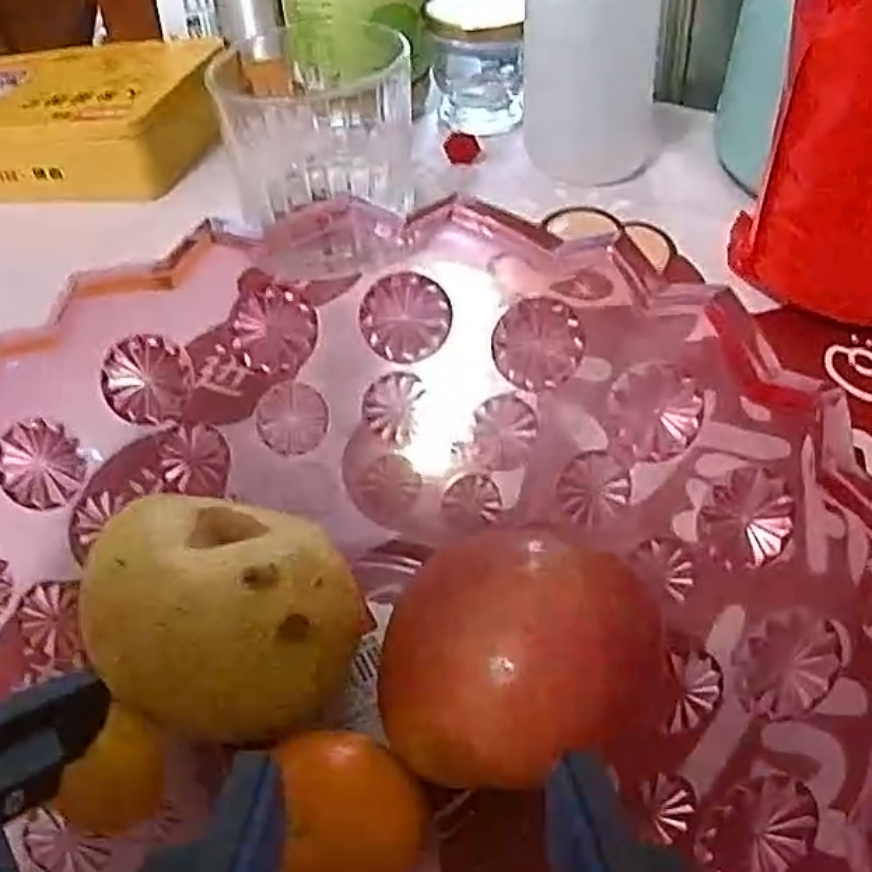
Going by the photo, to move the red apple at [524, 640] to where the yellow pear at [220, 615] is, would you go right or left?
Left.
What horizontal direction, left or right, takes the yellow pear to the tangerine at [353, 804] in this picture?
Right.
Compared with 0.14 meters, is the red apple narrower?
Yes.
